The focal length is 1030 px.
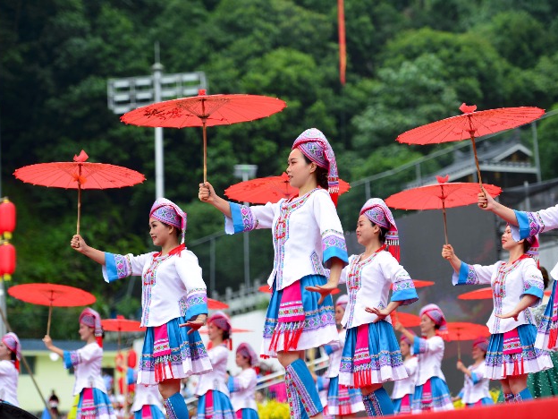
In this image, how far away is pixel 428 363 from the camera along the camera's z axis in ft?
34.7

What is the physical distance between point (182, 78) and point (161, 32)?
1347cm

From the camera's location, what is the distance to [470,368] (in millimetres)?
11961

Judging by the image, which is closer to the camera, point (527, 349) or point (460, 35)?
point (527, 349)

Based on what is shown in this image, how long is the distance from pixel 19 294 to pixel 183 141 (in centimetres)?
2598

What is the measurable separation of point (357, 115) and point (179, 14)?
798 cm

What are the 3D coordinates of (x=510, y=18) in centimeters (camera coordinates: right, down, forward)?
(838, -692, 3732)

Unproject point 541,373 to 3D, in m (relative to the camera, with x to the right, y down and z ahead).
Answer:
(2.10, 1.31, 8.22)

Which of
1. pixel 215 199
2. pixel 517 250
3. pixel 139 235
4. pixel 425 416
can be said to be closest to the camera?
pixel 425 416

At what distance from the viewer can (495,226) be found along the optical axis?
44.9ft

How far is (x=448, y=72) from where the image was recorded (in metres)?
34.9

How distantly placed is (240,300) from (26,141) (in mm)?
18167

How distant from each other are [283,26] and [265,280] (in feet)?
69.4

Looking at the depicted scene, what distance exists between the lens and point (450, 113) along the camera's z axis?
33192mm

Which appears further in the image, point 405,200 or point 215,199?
point 405,200

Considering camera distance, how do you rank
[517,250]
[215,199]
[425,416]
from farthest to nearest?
[517,250]
[215,199]
[425,416]

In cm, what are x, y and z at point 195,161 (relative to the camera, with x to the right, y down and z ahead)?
(-297, -170, 3672)

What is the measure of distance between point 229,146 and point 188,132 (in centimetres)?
206

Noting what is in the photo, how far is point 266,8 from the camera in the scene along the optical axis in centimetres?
4045

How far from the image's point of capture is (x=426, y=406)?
1048cm

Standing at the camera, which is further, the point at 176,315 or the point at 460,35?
the point at 460,35

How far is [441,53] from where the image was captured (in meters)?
35.4

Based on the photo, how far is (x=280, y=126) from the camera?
119ft
